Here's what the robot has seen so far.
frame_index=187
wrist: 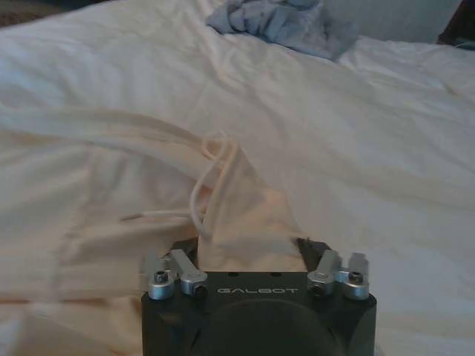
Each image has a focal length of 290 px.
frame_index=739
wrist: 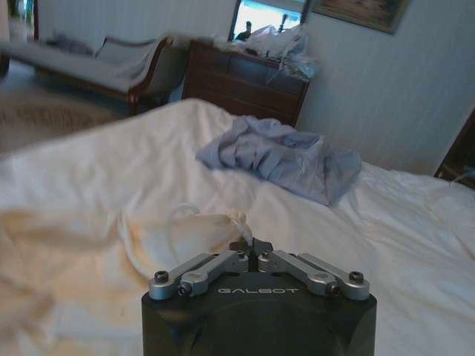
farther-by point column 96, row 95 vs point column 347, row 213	257.5 cm.
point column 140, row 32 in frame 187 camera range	65.9 cm.
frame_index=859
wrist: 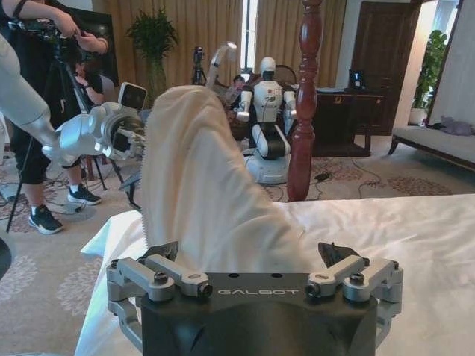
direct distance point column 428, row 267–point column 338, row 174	252.8 cm.
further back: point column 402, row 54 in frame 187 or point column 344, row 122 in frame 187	Point column 402, row 54 in frame 187.
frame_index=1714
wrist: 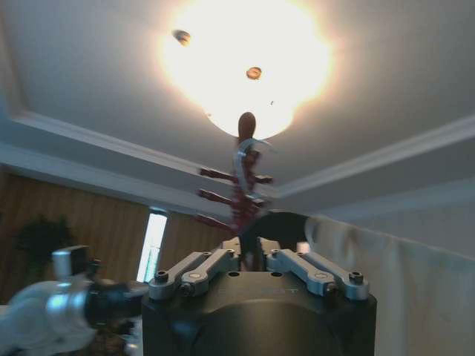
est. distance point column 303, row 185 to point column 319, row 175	31.4 cm.
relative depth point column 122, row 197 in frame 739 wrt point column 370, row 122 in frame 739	-247.4 cm.
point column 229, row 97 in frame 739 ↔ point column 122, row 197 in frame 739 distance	238.4 cm.
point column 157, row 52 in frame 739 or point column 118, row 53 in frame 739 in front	Point column 157, row 52 in frame 739.
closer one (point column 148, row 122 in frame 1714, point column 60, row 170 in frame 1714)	Point column 148, row 122 in frame 1714.
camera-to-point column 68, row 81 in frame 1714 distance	244.7 cm.
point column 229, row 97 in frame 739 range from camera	276.5 cm.
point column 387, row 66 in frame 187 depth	91.7 cm.
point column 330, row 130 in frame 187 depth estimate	48.9 cm.
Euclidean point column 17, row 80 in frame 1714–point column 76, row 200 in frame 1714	224.0 cm.
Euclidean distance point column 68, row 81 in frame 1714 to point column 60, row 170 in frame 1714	179.1 cm.
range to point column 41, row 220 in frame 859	192.2 cm.
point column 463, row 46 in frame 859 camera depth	364.5 cm.
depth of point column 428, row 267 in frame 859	72.7 cm.
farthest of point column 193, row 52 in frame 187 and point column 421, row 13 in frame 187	Point column 421, row 13 in frame 187.
